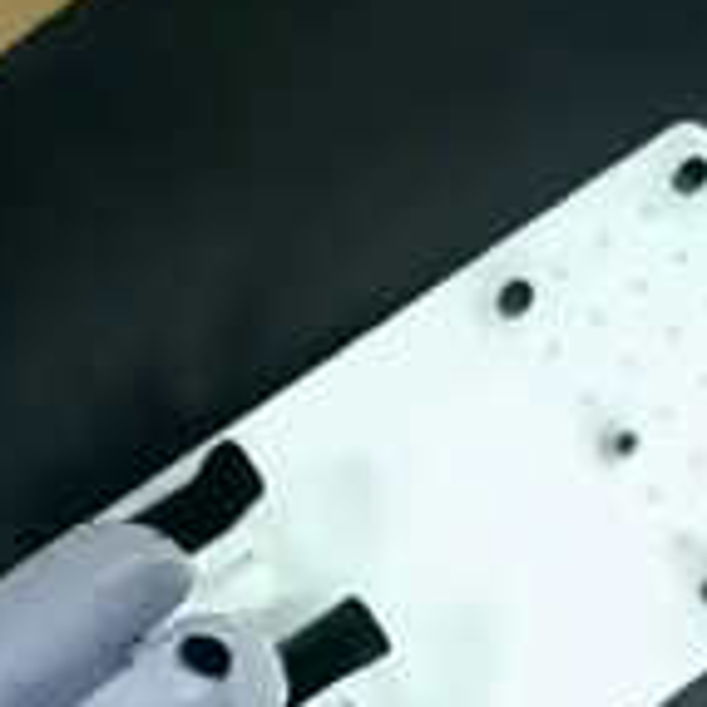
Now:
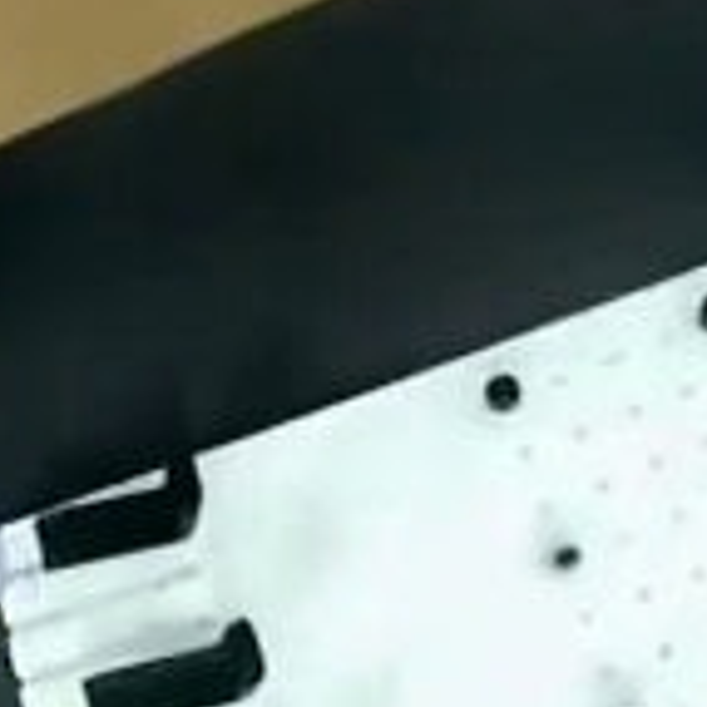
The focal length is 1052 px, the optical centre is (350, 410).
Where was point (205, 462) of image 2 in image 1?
[238, 440]
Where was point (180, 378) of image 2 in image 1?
[160, 362]
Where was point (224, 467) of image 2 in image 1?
[256, 440]
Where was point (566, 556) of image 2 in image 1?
[622, 441]
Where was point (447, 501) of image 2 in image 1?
[487, 417]
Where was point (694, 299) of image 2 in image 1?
[666, 166]
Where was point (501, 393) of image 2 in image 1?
[514, 297]
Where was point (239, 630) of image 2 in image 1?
[346, 607]
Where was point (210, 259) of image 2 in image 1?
[155, 225]
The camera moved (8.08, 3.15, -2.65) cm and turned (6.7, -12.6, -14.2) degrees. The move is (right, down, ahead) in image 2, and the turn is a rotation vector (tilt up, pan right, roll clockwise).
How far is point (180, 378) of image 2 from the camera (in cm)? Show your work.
Match in image 1: (160, 362)
Lens distortion: small
Without the rotation = (160, 362) rotated by (-6.7, 12.6, 14.2) degrees = (393, 468)
Shift in x = 393 − 180 = 213 px
Pixels from centre = 393 − 350 = 43 px
Depth = (focal length × move right − pixels from centre × move ahead) / shift = (1052 × 8.08 − 43 × (-2.65)) / 213 = (8500.16 − (-113.95)) / 213 = 8614.11 / 213 = 40.4 cm
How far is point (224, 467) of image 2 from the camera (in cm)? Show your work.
Match in image 1: (256, 440)
Lens distortion: small
Without the rotation = (256, 440) rotated by (-6.7, 12.6, 14.2) degrees = (466, 568)
Shift in x = 466 − 224 = 242 px
Pixels from centre = 466 − 350 = 116 px
Depth = (focal length × move right − pixels from centre × move ahead) / shift = (1052 × 8.08 − 116 × (-2.65)) / 242 = (8500.16 − (-307.4)) / 242 = 8807.56 / 242 = 36.4 cm
